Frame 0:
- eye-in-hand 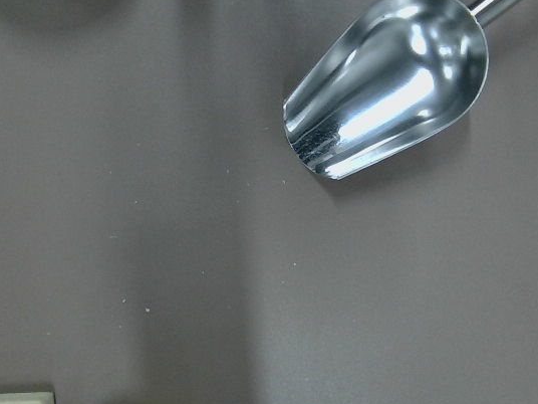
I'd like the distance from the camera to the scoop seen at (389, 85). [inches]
12.6 in
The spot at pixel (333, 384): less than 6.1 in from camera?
No
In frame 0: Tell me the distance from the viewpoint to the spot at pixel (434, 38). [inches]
12.4 in
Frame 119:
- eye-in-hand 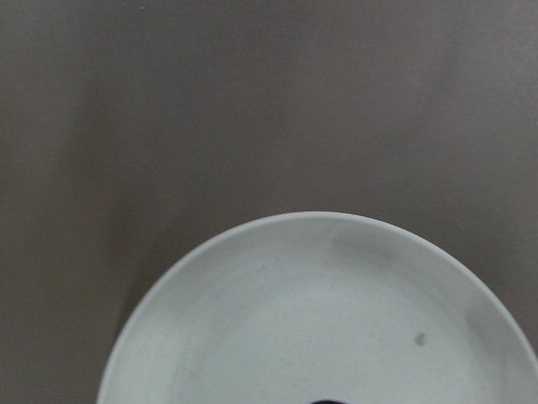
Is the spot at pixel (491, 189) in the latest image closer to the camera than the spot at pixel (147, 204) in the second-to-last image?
Yes
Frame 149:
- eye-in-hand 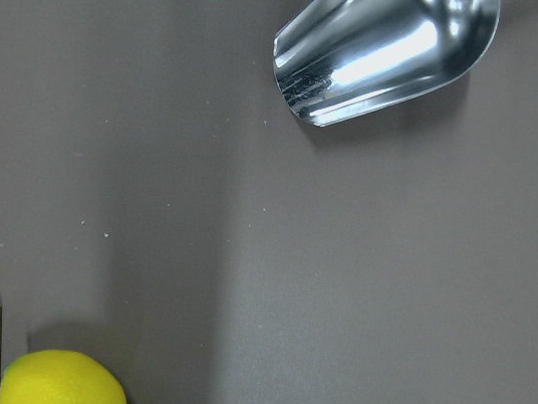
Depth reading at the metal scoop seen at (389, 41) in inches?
11.9 in
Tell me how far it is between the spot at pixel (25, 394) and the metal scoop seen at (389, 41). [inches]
13.0 in
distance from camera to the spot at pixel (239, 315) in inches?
13.6 in
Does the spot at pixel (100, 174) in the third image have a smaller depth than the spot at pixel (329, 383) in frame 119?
No
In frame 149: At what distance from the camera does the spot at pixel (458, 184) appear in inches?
13.0 in
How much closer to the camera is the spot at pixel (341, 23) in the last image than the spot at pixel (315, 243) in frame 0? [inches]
1.8 in
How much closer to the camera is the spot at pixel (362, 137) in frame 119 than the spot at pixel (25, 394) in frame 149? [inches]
2.4 in
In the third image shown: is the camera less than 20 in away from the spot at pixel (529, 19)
Yes
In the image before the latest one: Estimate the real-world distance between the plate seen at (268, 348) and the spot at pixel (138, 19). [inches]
7.8 in
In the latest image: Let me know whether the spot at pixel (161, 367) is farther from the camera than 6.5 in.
Yes
